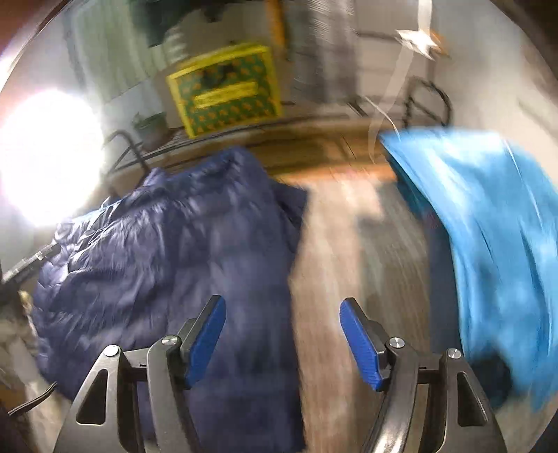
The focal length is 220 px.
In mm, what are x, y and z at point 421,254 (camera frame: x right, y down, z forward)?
(141, 11, 184)

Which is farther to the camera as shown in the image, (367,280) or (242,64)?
(242,64)

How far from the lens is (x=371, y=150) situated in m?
0.846

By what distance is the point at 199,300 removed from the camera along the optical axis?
0.188 metres

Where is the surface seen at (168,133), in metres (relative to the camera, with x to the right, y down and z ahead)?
(-0.468, -0.458, 0.724)

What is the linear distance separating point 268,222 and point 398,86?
1.245m

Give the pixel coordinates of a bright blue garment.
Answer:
[488,244]

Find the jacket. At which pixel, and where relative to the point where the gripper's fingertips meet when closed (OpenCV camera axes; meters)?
[157,251], offset (-0.146, -0.027, 0.095)

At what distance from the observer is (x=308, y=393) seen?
0.133 m

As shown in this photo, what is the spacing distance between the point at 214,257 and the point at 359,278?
14.3 cm

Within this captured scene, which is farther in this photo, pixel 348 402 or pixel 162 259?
pixel 162 259

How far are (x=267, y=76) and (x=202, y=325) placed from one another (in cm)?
72.5

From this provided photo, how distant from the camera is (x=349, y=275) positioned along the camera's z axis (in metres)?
0.188

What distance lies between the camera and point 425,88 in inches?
24.08

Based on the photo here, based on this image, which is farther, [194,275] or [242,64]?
[242,64]

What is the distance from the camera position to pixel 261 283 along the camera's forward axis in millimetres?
192

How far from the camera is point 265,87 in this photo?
564mm

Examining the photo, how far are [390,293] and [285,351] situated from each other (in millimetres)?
101

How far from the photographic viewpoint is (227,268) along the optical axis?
0.203m
